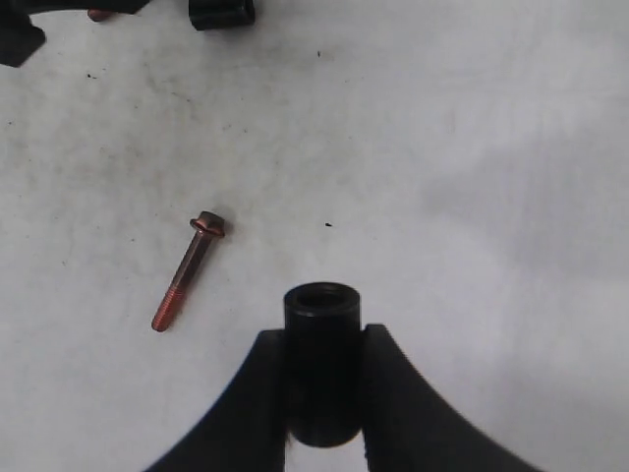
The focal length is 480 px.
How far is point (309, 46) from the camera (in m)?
0.27
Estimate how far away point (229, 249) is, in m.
0.27
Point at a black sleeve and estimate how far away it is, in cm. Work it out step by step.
Position in the image: (322, 364)
Endpoints: (319, 446), (324, 282)
Apparent size = sqrt((324 - 319)^2 + (446 - 282)^2) = 164 px
Real size ≈ 3.7 cm
Depth = focal length * real size / apparent size = 480 * 3.7 / 164 = 10.8 cm
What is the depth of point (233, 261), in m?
0.27
